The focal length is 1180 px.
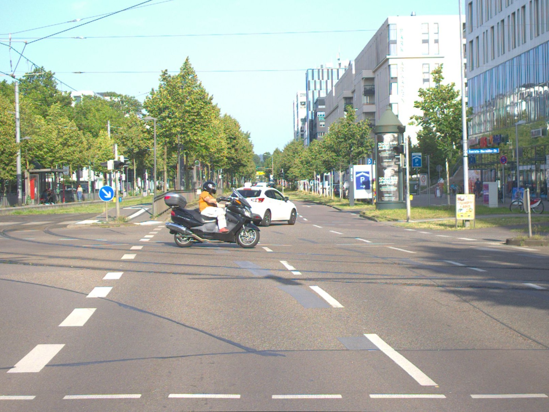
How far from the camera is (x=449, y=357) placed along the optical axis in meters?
9.97

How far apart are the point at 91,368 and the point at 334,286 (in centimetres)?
745

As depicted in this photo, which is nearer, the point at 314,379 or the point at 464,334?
the point at 314,379

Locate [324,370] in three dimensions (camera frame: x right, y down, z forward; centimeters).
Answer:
(40, 130, 937)

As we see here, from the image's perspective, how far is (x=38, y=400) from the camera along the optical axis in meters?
8.18

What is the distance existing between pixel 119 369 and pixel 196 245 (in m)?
18.5

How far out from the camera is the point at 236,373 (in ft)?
31.0

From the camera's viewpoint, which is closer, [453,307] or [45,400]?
[45,400]

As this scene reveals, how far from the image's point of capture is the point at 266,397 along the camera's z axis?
8.25 metres

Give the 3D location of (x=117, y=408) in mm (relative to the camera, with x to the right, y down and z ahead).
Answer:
(-1047, 1339, 7822)

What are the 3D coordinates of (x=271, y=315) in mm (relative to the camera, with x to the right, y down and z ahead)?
(-34, 1216, 13182)

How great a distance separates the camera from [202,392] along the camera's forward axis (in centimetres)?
841

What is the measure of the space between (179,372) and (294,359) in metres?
1.14

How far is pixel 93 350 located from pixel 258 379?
224cm

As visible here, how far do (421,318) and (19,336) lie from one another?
14.1ft

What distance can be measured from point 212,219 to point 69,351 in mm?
17074

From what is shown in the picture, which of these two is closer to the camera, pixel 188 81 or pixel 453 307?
pixel 453 307

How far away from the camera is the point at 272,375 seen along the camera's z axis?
9178mm

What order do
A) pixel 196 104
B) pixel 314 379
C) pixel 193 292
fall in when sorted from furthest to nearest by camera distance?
pixel 196 104 → pixel 193 292 → pixel 314 379

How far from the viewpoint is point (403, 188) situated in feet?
196

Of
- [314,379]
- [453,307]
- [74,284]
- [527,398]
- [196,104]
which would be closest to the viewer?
[527,398]

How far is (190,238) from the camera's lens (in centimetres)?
2760

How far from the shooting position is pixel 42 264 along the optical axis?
72.9 feet
